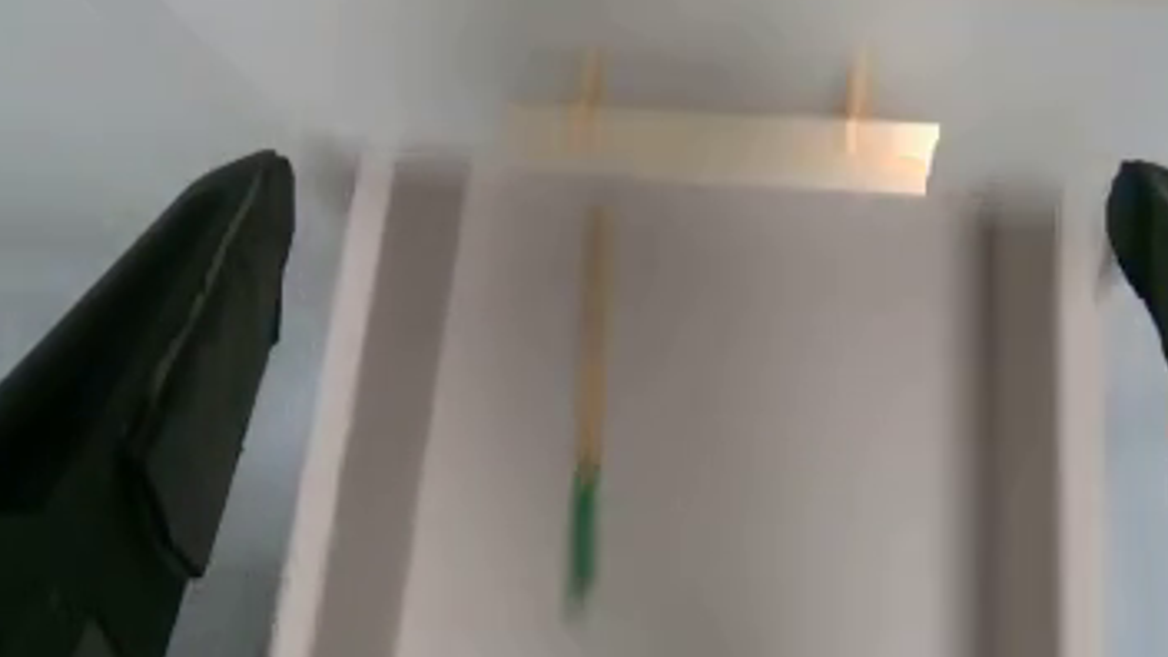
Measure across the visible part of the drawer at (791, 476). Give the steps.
Actual span ≈ 36.7 cm
Opposite edges: (303, 476), (1099, 476)
Span in the image = 1099 - 303 = 796 px
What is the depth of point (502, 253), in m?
0.68
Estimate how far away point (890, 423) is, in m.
0.63
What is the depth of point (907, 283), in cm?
65.8
